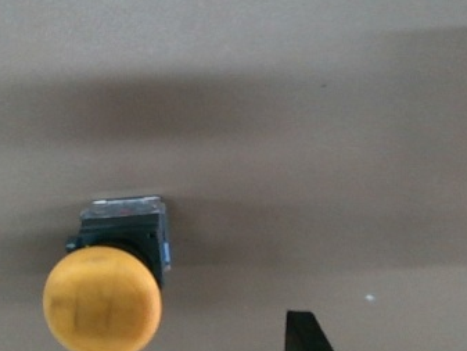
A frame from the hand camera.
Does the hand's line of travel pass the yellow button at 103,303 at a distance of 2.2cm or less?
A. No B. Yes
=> B. Yes
